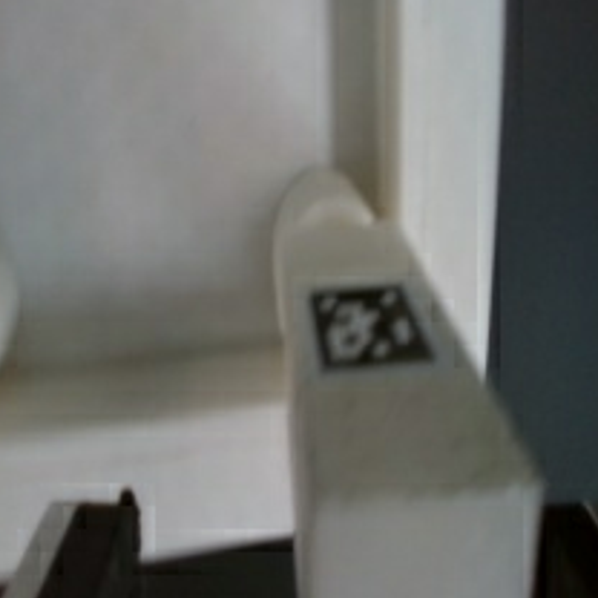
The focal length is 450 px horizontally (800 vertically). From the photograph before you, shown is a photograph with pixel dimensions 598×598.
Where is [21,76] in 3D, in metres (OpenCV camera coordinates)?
(-0.082, -0.037, 0.134)

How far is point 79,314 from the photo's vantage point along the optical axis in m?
0.15

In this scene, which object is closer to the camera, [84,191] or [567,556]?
[567,556]

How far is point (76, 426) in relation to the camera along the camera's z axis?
0.438 ft

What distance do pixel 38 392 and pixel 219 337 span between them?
0.06 metres

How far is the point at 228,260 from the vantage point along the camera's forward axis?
0.15 m

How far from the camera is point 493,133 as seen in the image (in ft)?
0.41

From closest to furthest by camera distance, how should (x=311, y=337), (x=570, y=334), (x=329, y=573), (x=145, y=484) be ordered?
(x=329, y=573) → (x=311, y=337) → (x=145, y=484) → (x=570, y=334)

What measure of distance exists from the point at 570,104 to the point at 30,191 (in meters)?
0.18

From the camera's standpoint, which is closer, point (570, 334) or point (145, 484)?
point (145, 484)

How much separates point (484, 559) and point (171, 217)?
0.11 meters

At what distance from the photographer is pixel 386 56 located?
0.431ft

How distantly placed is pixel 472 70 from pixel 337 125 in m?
0.04

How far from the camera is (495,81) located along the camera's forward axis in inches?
4.80

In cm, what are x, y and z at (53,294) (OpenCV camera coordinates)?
(-8.0, -0.1, 14.7)

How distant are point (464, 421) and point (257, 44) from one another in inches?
3.77

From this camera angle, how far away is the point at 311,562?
0.06 metres

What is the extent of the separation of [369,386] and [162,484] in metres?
0.08

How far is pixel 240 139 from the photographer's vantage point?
14.4 centimetres

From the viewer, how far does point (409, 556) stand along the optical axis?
0.06 metres

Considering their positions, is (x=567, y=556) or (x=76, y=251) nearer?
(x=567, y=556)

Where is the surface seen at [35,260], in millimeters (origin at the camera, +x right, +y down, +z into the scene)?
(-84, -7, 145)

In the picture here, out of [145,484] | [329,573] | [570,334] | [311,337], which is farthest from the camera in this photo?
[570,334]
